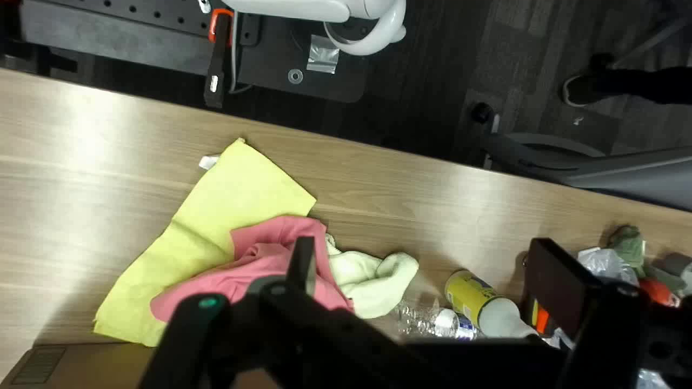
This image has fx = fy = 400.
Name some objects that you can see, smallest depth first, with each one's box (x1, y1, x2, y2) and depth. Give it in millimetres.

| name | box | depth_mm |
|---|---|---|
| clear plastic bag | [307, 35, 340, 74] | 524 |
| metal washer | [288, 69, 304, 85] | 527 |
| cardboard box | [0, 344, 155, 389] | 545 |
| pink cloth | [150, 216, 353, 322] | 546 |
| yellow cloth | [94, 139, 316, 346] | 585 |
| pale green cloth | [326, 234, 418, 319] | 652 |
| yellow canister | [445, 270, 502, 328] | 674 |
| office chair | [471, 103, 692, 211] | 692 |
| clear plastic bottle | [396, 299, 460, 338] | 714 |
| clear plastic bag | [577, 248, 639, 286] | 770 |
| green cloth | [608, 225, 646, 278] | 779 |
| black shoe | [562, 74, 612, 108] | 1452 |

